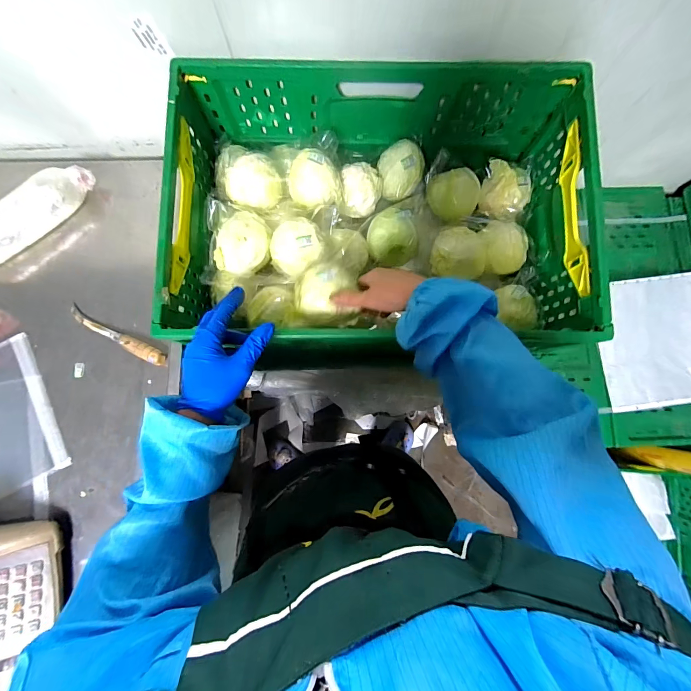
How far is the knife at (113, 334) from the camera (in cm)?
59.3
